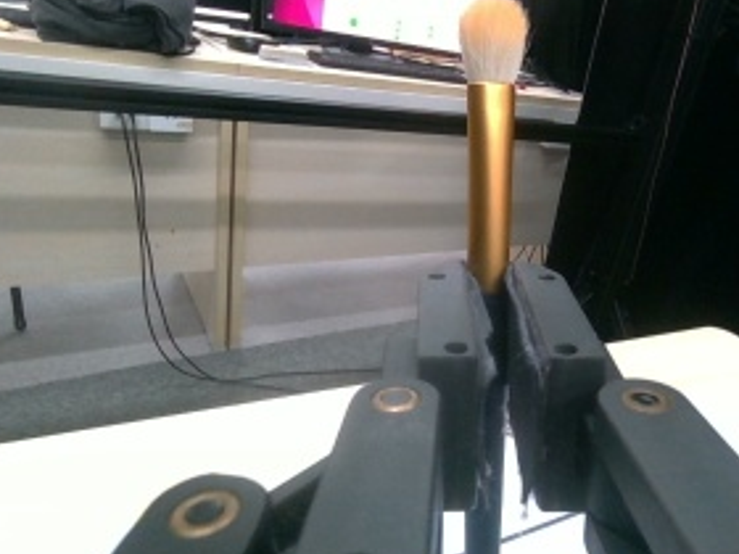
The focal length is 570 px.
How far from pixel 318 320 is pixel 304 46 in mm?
811

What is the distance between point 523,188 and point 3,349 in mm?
1509

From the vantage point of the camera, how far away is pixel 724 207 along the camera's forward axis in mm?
1262

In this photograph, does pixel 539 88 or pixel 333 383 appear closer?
pixel 333 383

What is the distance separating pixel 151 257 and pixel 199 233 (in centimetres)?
11.8

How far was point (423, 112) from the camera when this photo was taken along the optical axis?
1.07 metres

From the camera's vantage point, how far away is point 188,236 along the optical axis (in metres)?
1.41

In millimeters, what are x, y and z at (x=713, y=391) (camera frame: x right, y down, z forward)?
(293, 98, 457)

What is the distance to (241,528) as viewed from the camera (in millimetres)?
56

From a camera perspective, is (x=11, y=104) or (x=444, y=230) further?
(x=444, y=230)

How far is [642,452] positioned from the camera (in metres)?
0.06

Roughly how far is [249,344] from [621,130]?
1.15 metres

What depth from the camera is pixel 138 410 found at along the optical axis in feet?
4.57

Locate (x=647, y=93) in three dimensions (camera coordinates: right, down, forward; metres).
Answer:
(0.672, -0.444, 1.310)

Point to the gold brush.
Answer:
[489, 156]

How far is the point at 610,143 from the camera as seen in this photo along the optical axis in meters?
1.28

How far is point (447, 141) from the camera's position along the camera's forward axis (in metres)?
1.61

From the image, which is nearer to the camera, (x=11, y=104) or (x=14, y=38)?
(x=11, y=104)
